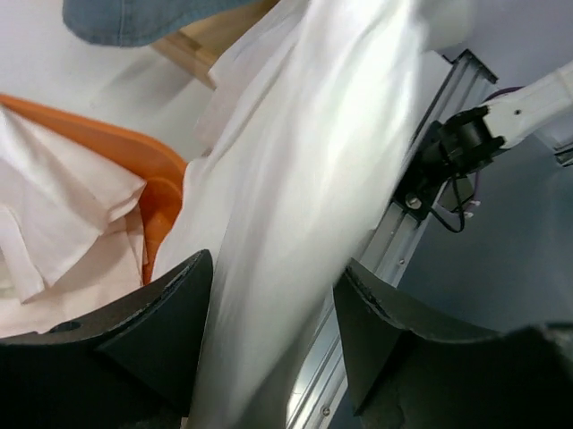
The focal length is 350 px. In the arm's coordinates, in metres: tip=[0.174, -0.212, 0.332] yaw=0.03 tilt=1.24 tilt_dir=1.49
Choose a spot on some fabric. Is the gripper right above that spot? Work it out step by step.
Fabric: pixel (320, 167)
Going straight down, the gripper lands at: (272, 258)
Gap right in the picture ≈ -0.003 m
Gap up in the picture ≈ 0.015 m
Picture right, in the arm's axes = (cos(yaw), sin(yaw)) = (cos(0.03), sin(0.03)) = (1.000, 0.030)
Picture up, in the arm's axes = (-sin(yaw), cos(yaw)) = (-0.030, 1.000)
Move = gap right * picture right + gap up * picture up = -0.003 * (1.000, 0.030) + 0.015 * (-0.030, 1.000) = (-0.003, 0.015) m
Target = tip + move = (0.174, -0.212) + (-0.003, 0.015) = (0.171, -0.197) m
Length of the move = sqrt((-0.003)^2 + 0.015^2) = 0.015 m
Lined up (within 0.02 m)? 0.015 < 0.02, so yes
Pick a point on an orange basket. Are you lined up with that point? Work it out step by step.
Orange basket: pixel (138, 152)
Going straight down, the gripper lands at: (272, 258)
Gap right in the picture ≈ -0.083 m
Gap up in the picture ≈ 0.126 m
Picture right, in the arm's axes = (cos(yaw), sin(yaw)) = (cos(0.03), sin(0.03)) = (1.000, 0.030)
Picture up, in the arm's axes = (-sin(yaw), cos(yaw)) = (-0.030, 1.000)
Move = gap right * picture right + gap up * picture up = -0.083 * (1.000, 0.030) + 0.126 * (-0.030, 1.000) = (-0.087, 0.124) m
Target = tip + move = (0.174, -0.212) + (-0.087, 0.124) = (0.087, -0.088) m
Length of the move = sqrt((-0.087)^2 + 0.124^2) = 0.151 m
Lined up (within 0.02 m)? 0.151 >= 0.02, so no
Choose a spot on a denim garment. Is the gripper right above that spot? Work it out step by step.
Denim garment: pixel (114, 22)
Going straight down, the gripper lands at: (272, 258)
Gap right in the picture ≈ -0.121 m
Gap up in the picture ≈ 0.246 m
Picture right, in the arm's axes = (cos(yaw), sin(yaw)) = (cos(0.03), sin(0.03)) = (1.000, 0.030)
Picture up, in the arm's axes = (-sin(yaw), cos(yaw)) = (-0.030, 1.000)
Move = gap right * picture right + gap up * picture up = -0.121 * (1.000, 0.030) + 0.246 * (-0.030, 1.000) = (-0.128, 0.242) m
Target = tip + move = (0.174, -0.212) + (-0.128, 0.242) = (0.046, 0.030) m
Length of the move = sqrt((-0.128)^2 + 0.242^2) = 0.274 m
Lined up (within 0.02 m)? 0.274 >= 0.02, so no
